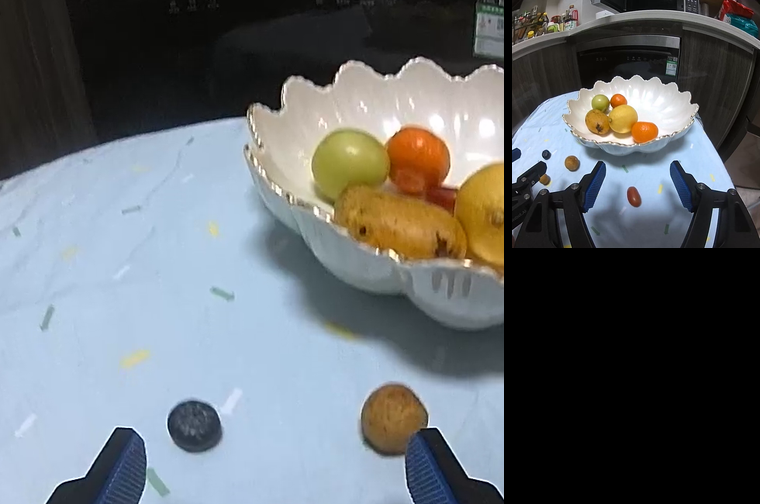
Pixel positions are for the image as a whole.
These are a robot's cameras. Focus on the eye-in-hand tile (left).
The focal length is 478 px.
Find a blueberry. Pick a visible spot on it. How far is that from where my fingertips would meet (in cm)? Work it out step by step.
Where the fingertips would meet: pixel (273, 438), depth: about 13.1 cm
Blueberry: pixel (194, 426), depth: about 18.1 cm
Ahead = object depth - fingertip depth = 18.1 - 13.1 = 5.0 cm
Right of the fingertips: about -3.1 cm
Down from the fingertips: about 0.9 cm
Total distance = sqrt(ahead^2 + right^2 + down^2) = sqrt(5.0^2 + (-3.1)^2 + 0.9^2) = 6.0 cm
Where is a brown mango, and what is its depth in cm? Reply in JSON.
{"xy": [398, 232], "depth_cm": 21.7}
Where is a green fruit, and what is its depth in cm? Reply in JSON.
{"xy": [349, 166], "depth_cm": 26.2}
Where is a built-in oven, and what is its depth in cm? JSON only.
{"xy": [281, 11], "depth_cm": 48.2}
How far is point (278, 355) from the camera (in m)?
0.218
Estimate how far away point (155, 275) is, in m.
0.266
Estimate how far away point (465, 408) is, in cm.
18.9
